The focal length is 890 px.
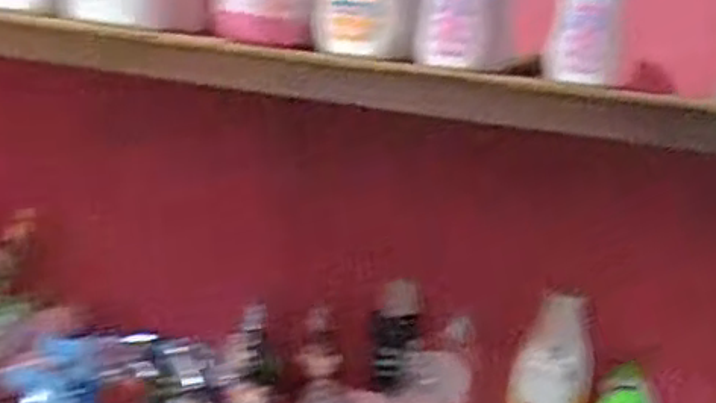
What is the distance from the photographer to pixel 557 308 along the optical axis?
0.73 meters

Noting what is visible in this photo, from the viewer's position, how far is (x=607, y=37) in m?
0.64

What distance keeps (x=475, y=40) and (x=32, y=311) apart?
1.761ft

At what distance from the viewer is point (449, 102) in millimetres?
753

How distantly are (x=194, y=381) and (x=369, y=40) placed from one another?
0.31 meters

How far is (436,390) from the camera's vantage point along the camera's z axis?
27.45 inches

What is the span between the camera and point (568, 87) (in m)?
0.67

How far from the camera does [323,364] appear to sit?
849 mm

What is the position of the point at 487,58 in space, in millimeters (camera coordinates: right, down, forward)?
(100, -110, 682)

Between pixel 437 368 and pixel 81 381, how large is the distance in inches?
11.21

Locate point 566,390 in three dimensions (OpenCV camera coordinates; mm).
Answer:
(177, 160, 738)

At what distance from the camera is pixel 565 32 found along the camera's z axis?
2.145 ft

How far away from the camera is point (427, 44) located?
0.66m

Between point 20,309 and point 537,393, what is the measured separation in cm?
51.6

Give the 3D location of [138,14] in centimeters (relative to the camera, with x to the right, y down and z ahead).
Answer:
(-17.0, -14.6, 72.2)

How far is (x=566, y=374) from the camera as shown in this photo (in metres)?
0.74

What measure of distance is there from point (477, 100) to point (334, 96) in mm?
121
